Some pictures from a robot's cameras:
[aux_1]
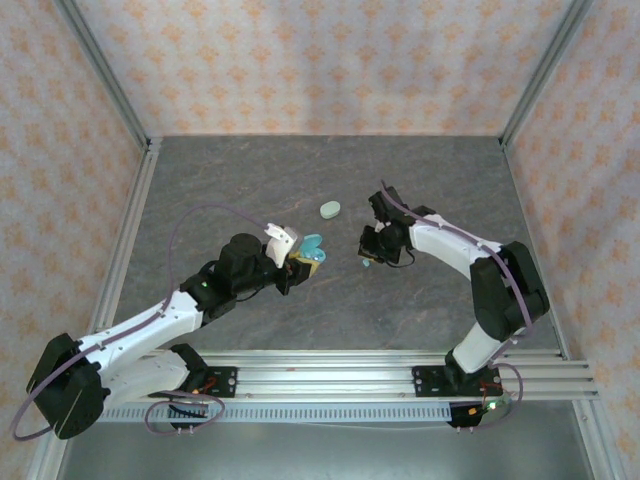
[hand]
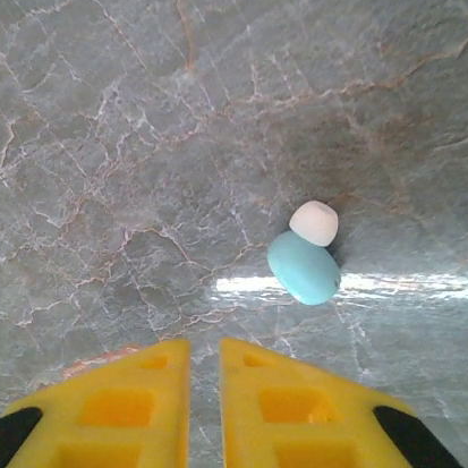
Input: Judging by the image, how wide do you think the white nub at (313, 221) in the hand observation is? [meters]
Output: 0.012 m.
